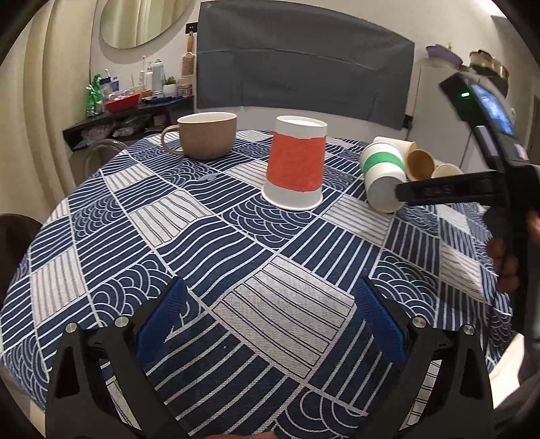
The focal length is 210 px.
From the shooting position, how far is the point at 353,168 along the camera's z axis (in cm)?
34.8

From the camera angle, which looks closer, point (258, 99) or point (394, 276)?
point (394, 276)

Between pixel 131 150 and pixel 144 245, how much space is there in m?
0.314

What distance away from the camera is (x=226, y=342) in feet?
0.353

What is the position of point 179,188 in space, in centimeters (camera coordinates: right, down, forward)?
(-11.2, -4.0, 24.0)

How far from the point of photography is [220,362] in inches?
3.78

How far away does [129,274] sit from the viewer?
135 millimetres

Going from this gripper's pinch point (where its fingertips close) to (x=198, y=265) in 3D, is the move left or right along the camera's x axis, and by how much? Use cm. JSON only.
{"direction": "left", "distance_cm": 5.4}

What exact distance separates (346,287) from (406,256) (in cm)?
8.6

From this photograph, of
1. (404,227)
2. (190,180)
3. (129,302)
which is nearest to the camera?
(129,302)

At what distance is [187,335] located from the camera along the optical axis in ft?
0.350

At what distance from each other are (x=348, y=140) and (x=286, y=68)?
0.590 metres

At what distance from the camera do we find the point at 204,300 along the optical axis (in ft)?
0.424

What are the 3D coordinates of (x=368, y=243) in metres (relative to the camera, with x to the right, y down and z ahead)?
(0.098, 0.023, 0.189)

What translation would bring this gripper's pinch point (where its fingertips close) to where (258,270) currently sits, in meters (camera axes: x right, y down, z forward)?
(-0.008, 0.004, 0.024)

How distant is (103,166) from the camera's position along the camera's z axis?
0.292 m

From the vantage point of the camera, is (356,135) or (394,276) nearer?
(394,276)

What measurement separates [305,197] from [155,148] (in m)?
0.334

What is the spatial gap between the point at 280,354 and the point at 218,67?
1076 mm

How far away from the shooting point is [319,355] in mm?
104

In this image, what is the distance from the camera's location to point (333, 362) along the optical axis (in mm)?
100

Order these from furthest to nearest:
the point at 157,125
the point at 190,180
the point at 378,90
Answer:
the point at 378,90 → the point at 157,125 → the point at 190,180

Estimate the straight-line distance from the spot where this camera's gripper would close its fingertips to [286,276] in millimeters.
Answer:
26

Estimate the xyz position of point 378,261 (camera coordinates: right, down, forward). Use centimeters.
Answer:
(9.9, 3.8, 17.0)

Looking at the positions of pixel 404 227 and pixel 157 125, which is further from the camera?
pixel 157 125

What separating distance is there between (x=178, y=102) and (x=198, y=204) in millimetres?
731

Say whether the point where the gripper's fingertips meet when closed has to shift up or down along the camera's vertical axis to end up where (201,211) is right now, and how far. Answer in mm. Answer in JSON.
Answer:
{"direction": "up", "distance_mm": 44}
